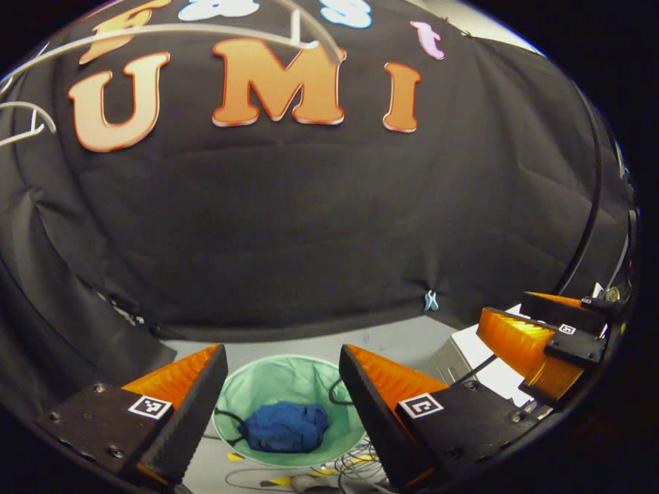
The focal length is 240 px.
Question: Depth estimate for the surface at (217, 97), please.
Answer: 319 millimetres

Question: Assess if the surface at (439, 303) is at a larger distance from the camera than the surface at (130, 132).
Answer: yep

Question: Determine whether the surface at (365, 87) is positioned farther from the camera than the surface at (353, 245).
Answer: nope

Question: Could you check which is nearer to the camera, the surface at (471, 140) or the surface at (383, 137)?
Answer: the surface at (383, 137)

